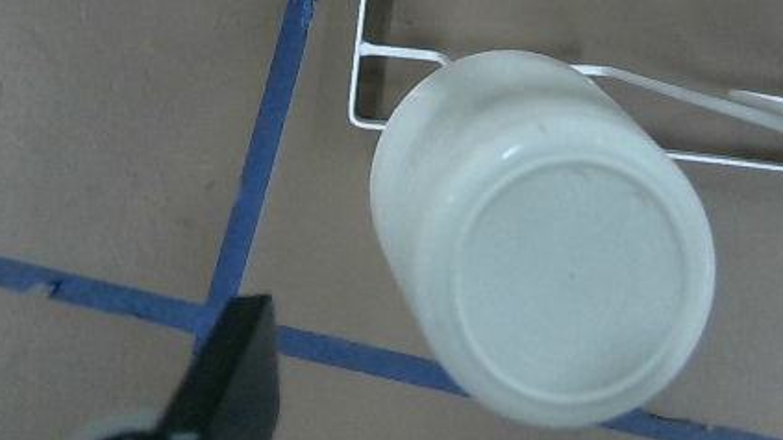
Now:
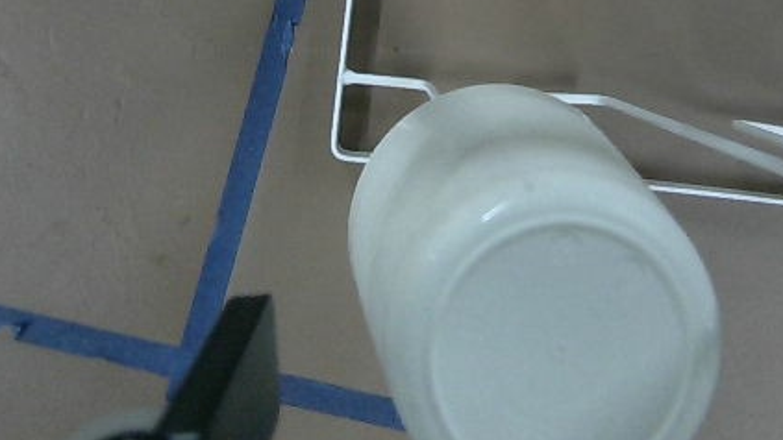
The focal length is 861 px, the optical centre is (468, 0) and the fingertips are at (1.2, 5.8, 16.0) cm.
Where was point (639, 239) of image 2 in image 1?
[642, 176]
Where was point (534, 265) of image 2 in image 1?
[547, 199]
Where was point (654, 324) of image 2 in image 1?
[655, 253]
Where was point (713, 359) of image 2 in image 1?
[708, 285]
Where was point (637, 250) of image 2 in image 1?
[640, 186]
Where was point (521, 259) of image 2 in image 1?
[536, 193]
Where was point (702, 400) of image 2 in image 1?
[698, 323]
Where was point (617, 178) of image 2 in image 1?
[621, 123]
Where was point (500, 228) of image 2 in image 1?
[518, 165]
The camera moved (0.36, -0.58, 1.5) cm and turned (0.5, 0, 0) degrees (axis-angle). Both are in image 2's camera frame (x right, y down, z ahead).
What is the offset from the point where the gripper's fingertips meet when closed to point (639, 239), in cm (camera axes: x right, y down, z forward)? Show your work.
Same point in image 1: (642, 176)
Lens distortion: small
Corrected for the turn = (642, 176) rotated by (-0.5, 0, 0) degrees = (642, 184)
Parallax in y = 184 - 239 = -55 px
Pixels from centre = 184 - 0 = 184 px
Depth = (focal length * move down - pixels from centre * move ahead) / parallax = (861 * (-0.58) - 184 * 1.5) / (-55) = (-499.38 - 276) / (-55) = -775.38 / (-55) = 14.1 cm
Right of the camera = (x - centre x) * depth / focal length = (639 - 468) * 14.1 / 861 = 2.8 cm
Down from the camera = (y - centre y) * depth / focal length = (239 - 0) * 14.1 / 861 = 3.9 cm
From the fingertips = (right, down, depth) - fingertips = (2.8, 3.9, 14.1) - (1.2, 5.8, 16.0) = (1.6, -1.9, -1.9) cm
Is that point where the fingertips would close? no
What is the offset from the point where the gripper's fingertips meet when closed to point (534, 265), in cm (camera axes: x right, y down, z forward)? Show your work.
Same point in image 1: (547, 199)
Lens distortion: small
Corrected for the turn = (547, 199) rotated by (-0.5, 0, 0) degrees = (547, 207)
Parallax in y = 207 - 265 = -58 px
Pixels from centre = 207 - 0 = 207 px
Depth = (focal length * move down - pixels from centre * move ahead) / parallax = (861 * (-0.58) - 207 * 1.5) / (-58) = (-499.38 - 310.5) / (-58) = -809.88 / (-58) = 14.0 cm
Right of the camera = (x - centre x) * depth / focal length = (534 - 468) * 14.0 / 861 = 1.1 cm
Down from the camera = (y - centre y) * depth / focal length = (265 - 0) * 14.0 / 861 = 4.3 cm
From the fingertips = (right, down, depth) - fingertips = (1.1, 4.3, 14.0) - (1.2, 5.8, 16.0) = (-0.1, -1.5, -2.0) cm
Is that point where the fingertips would close? maybe
